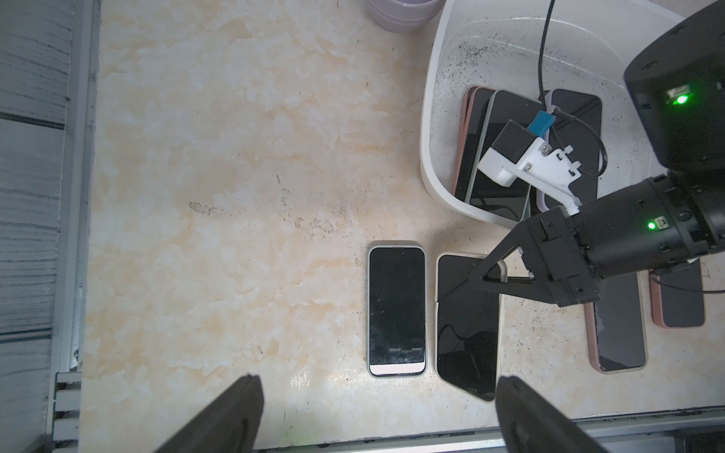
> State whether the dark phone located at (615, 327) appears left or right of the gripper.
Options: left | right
right
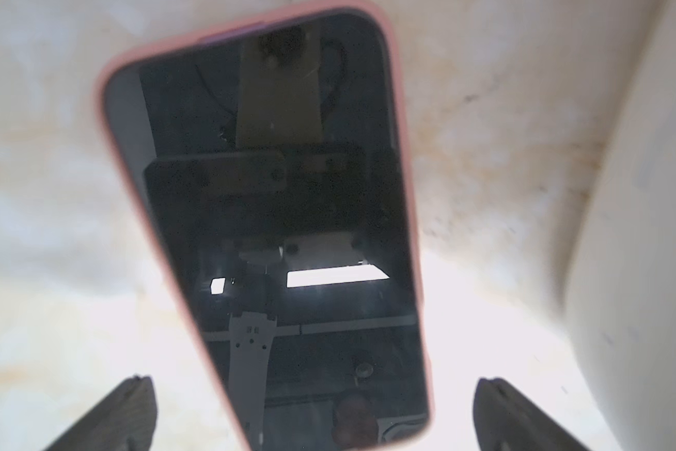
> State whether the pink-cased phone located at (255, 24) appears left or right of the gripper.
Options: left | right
left
